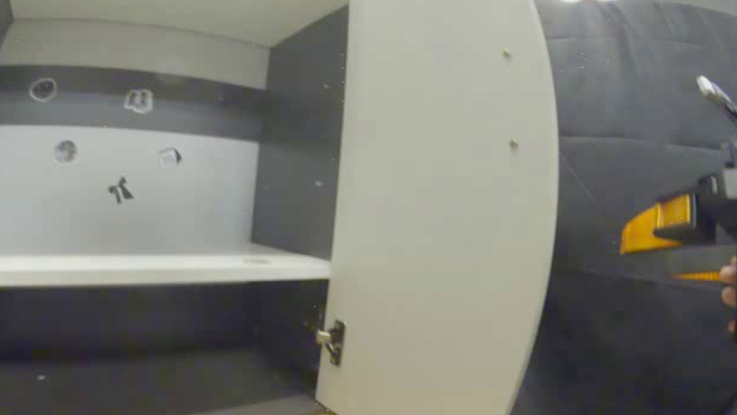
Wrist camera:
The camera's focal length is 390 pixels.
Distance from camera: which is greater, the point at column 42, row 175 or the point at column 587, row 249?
The point at column 587, row 249
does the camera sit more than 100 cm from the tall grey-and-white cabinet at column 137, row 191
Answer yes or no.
No
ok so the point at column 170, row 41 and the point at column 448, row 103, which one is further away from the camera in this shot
The point at column 170, row 41
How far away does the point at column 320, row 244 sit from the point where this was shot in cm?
Approx. 50.7 cm
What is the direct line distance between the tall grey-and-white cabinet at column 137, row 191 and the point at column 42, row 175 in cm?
Approx. 16.8 cm
